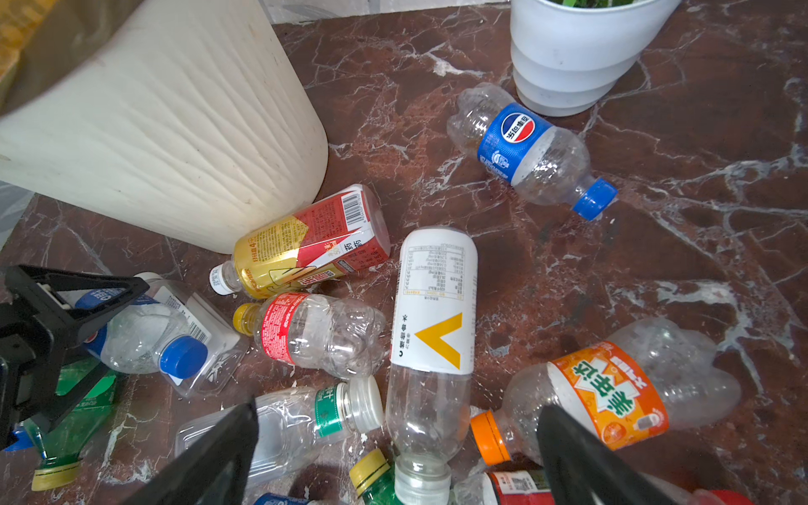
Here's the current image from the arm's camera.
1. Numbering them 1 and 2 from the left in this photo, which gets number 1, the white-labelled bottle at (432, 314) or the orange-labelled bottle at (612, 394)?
The white-labelled bottle.
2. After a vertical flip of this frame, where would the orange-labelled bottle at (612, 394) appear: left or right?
Right.
